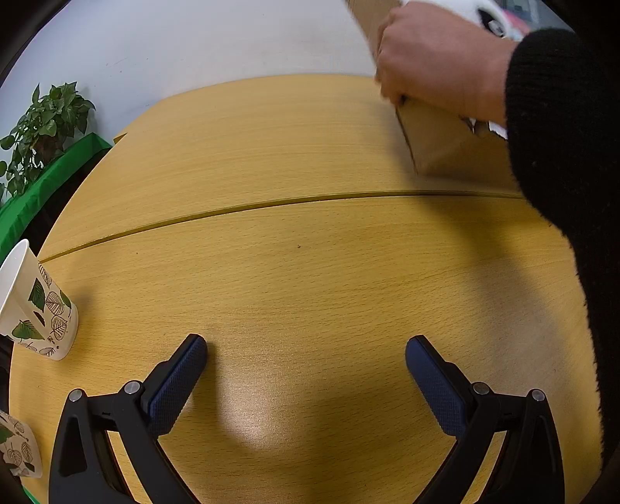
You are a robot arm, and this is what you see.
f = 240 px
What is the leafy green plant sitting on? The plant is on a green-covered surface.
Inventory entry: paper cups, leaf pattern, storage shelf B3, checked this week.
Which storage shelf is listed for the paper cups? Shelf B3
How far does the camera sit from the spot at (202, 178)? roughly 20.2 cm
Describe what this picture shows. A gripper's two dark fingers are over a light wooden surface, with paper cups and a leafy plant to the left and a person's hand holding a cardboard box at the upper right.
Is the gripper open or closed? It is open.
